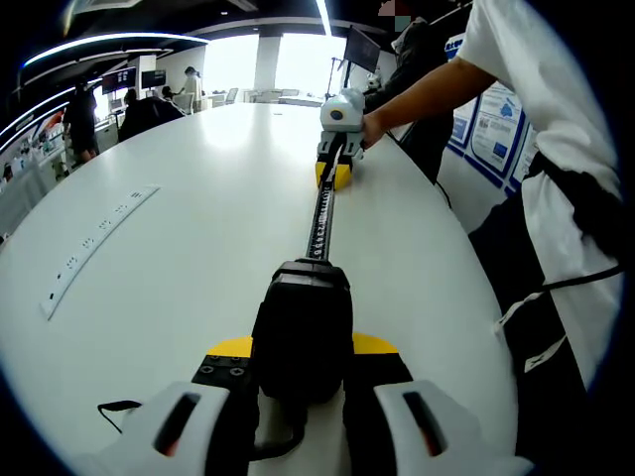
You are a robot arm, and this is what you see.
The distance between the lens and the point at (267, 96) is 4.211m.
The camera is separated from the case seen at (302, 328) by 0.088m.
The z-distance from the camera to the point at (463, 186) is 1.705m.
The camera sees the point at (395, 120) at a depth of 0.375m.
